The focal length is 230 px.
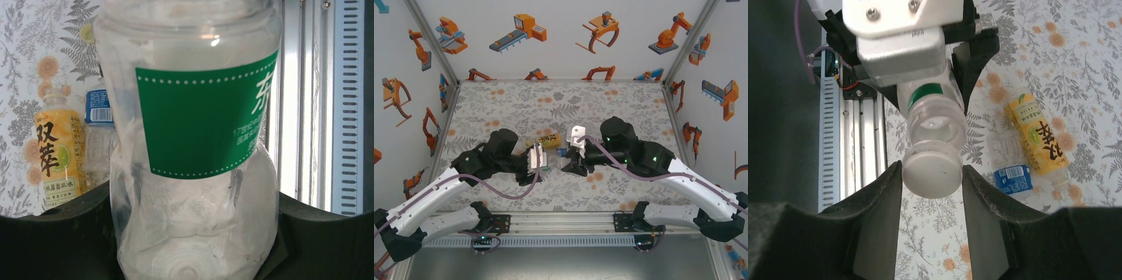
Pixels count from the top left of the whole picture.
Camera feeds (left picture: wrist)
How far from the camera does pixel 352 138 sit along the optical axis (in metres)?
0.323

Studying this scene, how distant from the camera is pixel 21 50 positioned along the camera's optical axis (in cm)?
40.7

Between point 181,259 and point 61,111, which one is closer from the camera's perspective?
point 181,259

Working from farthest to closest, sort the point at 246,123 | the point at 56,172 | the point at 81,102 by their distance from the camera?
the point at 81,102 → the point at 56,172 → the point at 246,123

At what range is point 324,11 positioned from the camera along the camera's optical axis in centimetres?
34.1

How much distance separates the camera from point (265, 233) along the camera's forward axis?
0.254ft

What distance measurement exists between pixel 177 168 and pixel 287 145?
0.983 feet

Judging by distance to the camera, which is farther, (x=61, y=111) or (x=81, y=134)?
(x=81, y=134)

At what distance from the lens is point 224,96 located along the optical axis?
0.205 ft

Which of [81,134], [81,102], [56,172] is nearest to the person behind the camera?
[56,172]

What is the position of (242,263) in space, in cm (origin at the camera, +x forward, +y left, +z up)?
(7.9, -2.0, -4.3)

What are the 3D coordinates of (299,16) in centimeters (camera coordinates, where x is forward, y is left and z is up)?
(34.6, -17.6, 19.0)

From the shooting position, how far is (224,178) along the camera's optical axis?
8.0 centimetres

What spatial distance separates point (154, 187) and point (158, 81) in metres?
0.038

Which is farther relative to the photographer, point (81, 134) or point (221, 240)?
point (81, 134)

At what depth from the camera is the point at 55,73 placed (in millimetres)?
395

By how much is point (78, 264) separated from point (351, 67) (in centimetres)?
40.7

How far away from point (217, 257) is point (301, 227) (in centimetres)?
3.2

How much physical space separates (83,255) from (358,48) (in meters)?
0.422

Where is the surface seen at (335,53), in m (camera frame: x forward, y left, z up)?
(0.335, -0.222, 0.129)

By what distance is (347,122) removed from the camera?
0.325 metres

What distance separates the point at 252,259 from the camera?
0.079 m

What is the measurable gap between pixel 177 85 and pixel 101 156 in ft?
1.124
